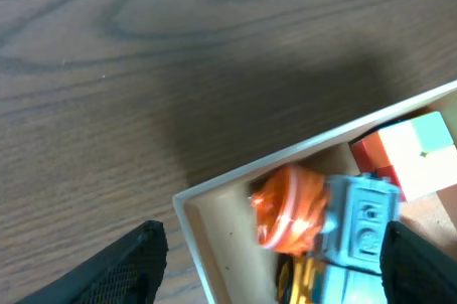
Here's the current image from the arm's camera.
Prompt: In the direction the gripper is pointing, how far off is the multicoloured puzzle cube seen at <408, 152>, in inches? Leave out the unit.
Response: 4.5

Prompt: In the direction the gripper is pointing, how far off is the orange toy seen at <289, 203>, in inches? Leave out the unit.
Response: 3.0

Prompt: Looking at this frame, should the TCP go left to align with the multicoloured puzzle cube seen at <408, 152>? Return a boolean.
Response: false

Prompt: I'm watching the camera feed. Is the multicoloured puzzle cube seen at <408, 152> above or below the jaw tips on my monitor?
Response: above

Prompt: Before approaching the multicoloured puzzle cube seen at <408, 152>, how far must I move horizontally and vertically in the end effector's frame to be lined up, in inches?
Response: right by 3.6, then down by 1.5

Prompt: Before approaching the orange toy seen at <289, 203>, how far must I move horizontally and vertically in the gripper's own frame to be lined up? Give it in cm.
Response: right by 1.3, then down by 5.0

